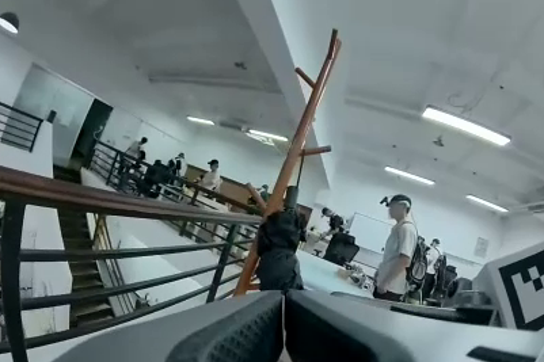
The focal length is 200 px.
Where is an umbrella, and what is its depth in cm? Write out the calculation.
Pixel: (280, 252)
Endpoints: (257, 252), (296, 250)
Size in pixels = √((296 - 257)² + (252 - 250)²) = 39 px
Physical size ≈ 10.1 cm
Depth = focal length · physical size / size in pixels = 200 · 10.1 / 39 = 51.8 cm
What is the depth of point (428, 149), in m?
4.344
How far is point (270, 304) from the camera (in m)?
0.095
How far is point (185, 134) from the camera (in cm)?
608.0
